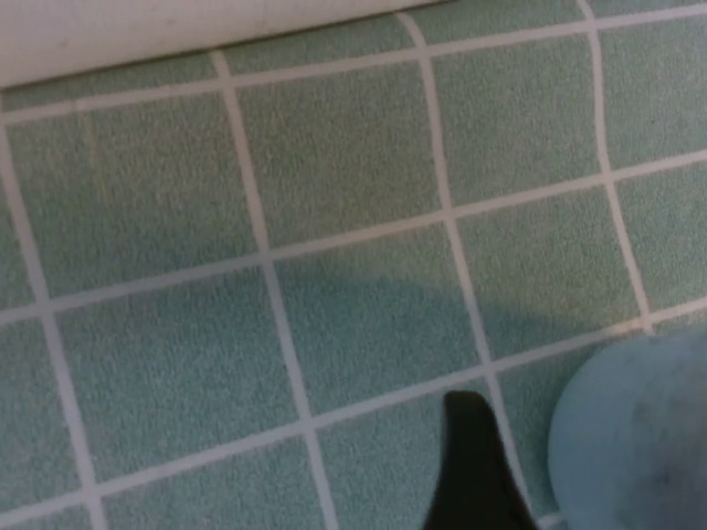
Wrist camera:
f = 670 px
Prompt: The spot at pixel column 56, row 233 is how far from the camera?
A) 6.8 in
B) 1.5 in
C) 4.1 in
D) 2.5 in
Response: A)

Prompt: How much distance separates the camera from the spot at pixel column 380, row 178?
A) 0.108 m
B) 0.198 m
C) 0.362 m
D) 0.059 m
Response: B)

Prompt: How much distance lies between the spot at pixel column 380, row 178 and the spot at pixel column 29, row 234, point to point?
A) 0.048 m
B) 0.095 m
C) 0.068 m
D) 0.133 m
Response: B)

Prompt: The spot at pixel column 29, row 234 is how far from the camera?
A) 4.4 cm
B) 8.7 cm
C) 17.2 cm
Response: C)

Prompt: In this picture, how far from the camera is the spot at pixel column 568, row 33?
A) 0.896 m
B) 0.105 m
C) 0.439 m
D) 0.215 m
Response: D)

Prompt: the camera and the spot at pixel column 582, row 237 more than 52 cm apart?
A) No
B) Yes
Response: A)

